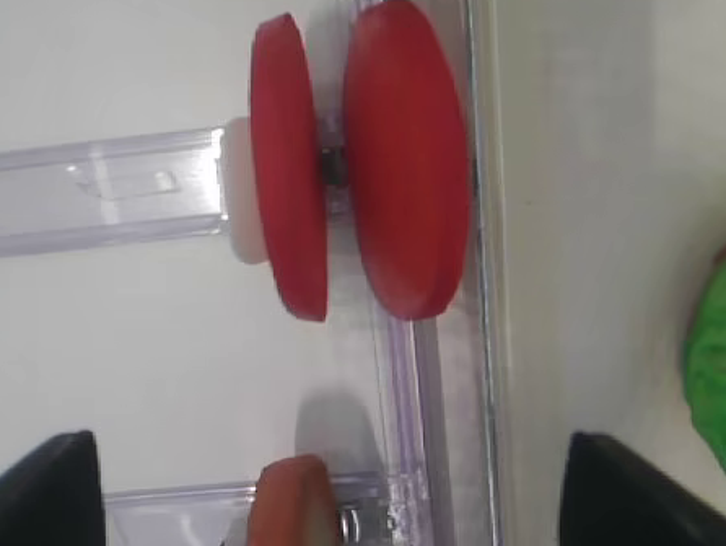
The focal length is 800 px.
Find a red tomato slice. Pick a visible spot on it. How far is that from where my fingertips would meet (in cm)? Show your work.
Where the fingertips would meet: pixel (331, 463), depth ≈ 12.1 cm
Red tomato slice: pixel (292, 193), depth ≈ 18.1 cm
Ahead = object depth - fingertip depth = 18.1 - 12.1 = 6.0 cm
Right of the fingertips ≈ -0.8 cm
Down from the fingertips ≈ -4.7 cm
Straight-line distance = √(ahead² + right² + down²) = √(6.0² + (-0.8)² + (-4.7)²) = 7.7 cm
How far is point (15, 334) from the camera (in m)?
0.283
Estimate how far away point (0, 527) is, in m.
0.088
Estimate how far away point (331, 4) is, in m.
0.247
